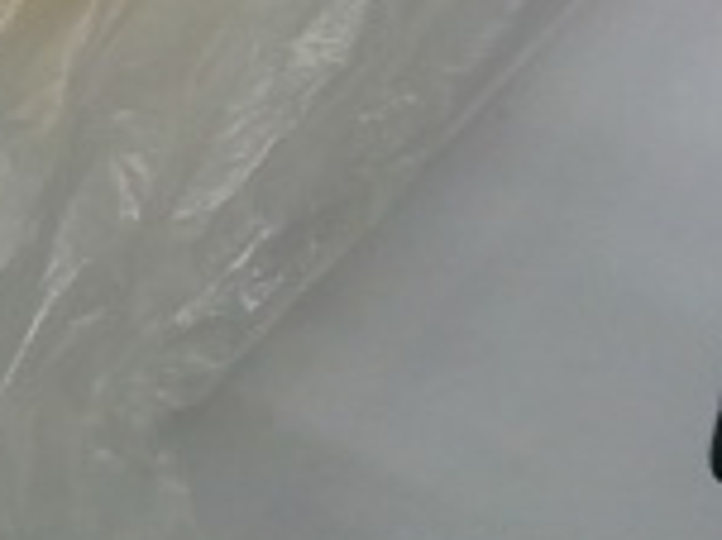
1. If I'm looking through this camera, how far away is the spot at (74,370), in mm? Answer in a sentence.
The camera is separated from the spot at (74,370) by 156 mm.
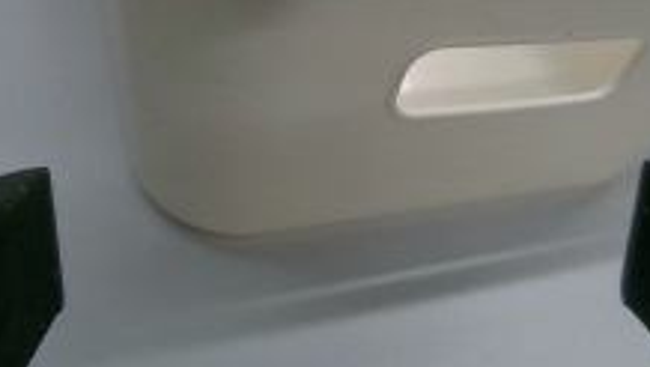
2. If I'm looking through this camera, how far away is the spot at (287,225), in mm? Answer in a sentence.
The camera is separated from the spot at (287,225) by 197 mm.
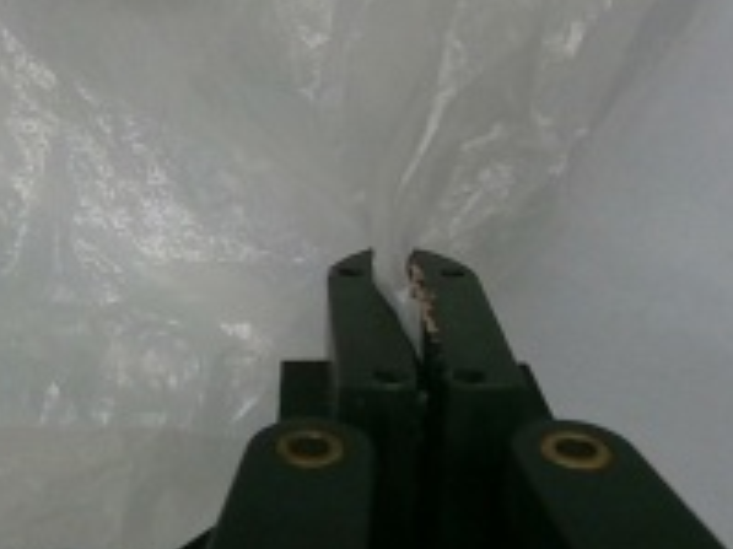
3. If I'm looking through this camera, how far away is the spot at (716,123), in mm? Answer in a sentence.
The camera is separated from the spot at (716,123) by 159 mm.
